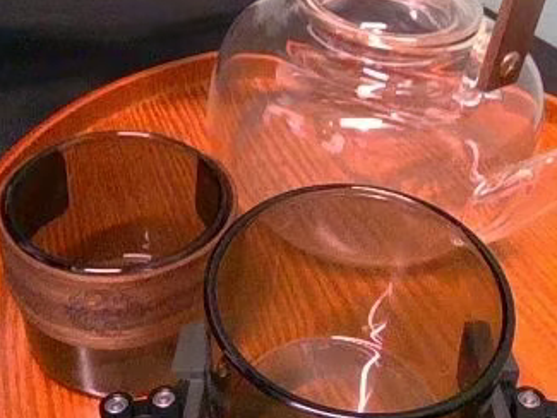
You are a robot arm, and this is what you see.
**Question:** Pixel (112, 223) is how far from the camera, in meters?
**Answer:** 0.250 meters

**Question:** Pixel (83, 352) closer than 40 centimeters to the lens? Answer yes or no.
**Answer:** yes

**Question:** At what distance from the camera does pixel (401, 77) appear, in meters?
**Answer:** 0.235 meters

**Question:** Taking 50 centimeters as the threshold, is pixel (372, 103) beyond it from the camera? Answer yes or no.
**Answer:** no

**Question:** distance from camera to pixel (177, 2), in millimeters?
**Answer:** 460 millimeters

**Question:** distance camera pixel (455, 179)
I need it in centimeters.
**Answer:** 24.1 centimeters

